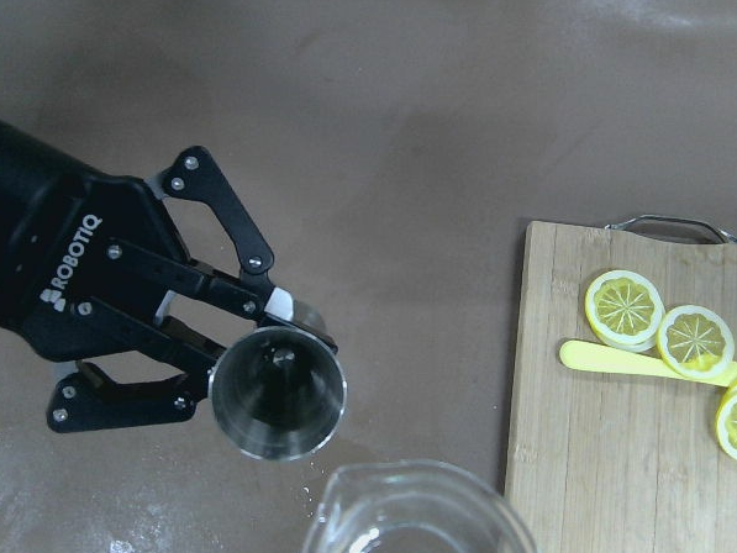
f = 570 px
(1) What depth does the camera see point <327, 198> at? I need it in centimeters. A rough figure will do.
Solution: 49 cm
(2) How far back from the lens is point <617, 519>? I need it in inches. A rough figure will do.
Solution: 17 in
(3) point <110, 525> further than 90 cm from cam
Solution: No
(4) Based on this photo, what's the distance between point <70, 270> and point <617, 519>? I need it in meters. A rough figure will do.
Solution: 0.40 m
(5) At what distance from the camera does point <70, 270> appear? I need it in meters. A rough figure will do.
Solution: 0.24 m
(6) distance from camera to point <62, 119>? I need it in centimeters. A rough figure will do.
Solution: 51 cm
